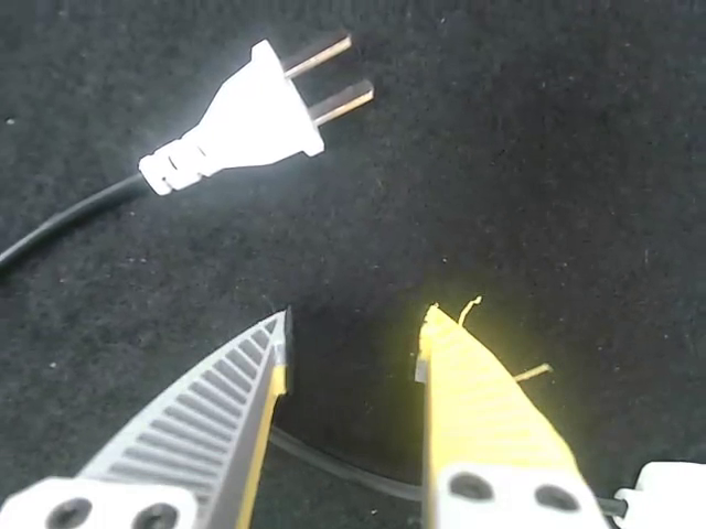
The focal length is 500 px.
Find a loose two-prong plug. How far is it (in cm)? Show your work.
Position in the image: (248, 116)
Edge pixels: (222, 83), (293, 154)
Apparent size = √((293 − 222)² + (154 − 83)²) = 100 px
Real size ≈ 2.1 cm
Distance = focal length × real size ÷ apparent size = 500 × 2.1 ÷ 100 = 10.5 cm
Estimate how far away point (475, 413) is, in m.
0.09
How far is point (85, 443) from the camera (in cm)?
12.3
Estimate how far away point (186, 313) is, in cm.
12.4
